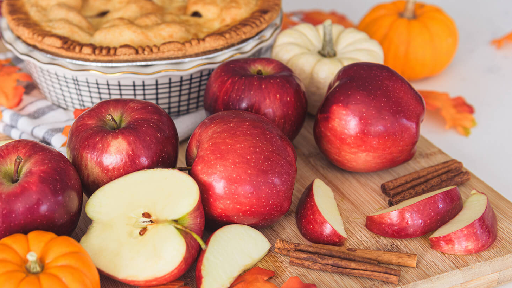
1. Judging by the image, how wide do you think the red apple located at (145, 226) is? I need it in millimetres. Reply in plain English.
To fit around the red apple located at (145, 226), the fingers should spread 73 millimetres.
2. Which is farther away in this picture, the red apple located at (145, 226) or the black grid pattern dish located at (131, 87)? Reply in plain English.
Of the red apple located at (145, 226) and the black grid pattern dish located at (131, 87), the camera is farther from the black grid pattern dish.
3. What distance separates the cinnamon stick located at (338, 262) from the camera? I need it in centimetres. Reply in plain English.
The camera is separated from the cinnamon stick located at (338, 262) by 47.5 centimetres.
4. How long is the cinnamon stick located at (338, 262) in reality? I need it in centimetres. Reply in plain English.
Based on the photo, the length of the cinnamon stick located at (338, 262) is estimated at 8.3 centimetres.
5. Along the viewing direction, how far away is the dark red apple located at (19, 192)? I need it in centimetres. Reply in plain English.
The dark red apple located at (19, 192) sits 44.5 centimetres from the camera.
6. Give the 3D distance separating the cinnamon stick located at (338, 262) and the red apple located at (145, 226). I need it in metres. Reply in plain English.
The distance from the cinnamon stick located at (338, 262) to the red apple located at (145, 226) is 0.129 metres.
